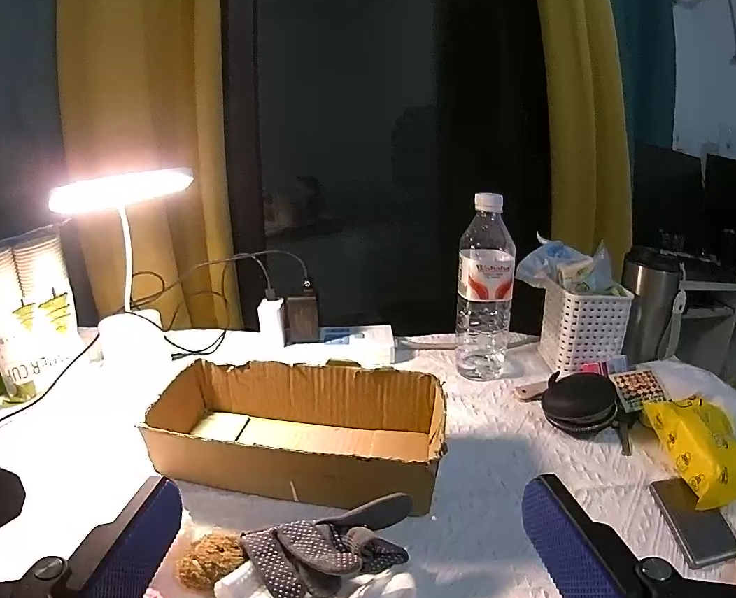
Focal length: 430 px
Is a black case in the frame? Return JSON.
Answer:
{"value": true}
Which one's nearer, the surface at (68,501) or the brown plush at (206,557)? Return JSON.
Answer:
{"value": "brown plush at (206,557)"}
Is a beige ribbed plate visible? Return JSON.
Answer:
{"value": false}
